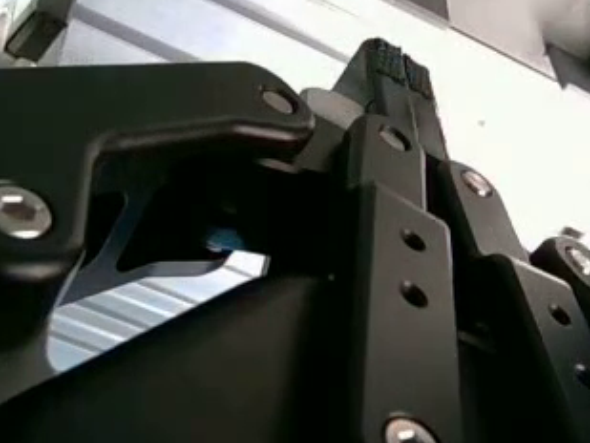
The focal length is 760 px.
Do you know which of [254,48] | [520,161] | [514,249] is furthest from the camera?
[520,161]

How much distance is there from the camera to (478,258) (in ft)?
0.375

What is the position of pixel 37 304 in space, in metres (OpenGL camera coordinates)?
(-0.025, -0.008, -0.076)

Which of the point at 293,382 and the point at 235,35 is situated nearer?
the point at 293,382

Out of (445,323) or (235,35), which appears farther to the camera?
(235,35)

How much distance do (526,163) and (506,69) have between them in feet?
0.195

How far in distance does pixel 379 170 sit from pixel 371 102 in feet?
0.117

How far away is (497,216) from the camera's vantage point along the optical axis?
130mm

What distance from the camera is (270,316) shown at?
0.087 metres

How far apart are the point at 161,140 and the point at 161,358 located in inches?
1.35

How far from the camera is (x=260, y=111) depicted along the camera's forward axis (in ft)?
0.378

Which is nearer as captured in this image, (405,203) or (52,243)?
(52,243)

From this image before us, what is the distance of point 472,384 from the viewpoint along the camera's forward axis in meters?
0.095

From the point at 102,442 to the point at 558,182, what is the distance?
389 mm

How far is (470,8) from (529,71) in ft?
0.159

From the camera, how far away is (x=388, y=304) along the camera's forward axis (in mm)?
86

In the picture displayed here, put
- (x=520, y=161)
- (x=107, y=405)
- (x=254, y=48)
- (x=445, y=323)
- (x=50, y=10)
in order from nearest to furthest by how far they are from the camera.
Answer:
(x=107, y=405)
(x=445, y=323)
(x=50, y=10)
(x=254, y=48)
(x=520, y=161)

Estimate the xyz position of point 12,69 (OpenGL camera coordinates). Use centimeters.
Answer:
(-3.5, 1.9, -9.4)

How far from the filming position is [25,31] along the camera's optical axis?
1.126 feet

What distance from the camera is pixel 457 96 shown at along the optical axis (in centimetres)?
38.8

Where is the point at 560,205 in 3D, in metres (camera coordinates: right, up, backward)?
(0.150, 0.009, -0.424)

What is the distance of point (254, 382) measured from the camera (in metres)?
0.078

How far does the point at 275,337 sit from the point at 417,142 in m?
0.060
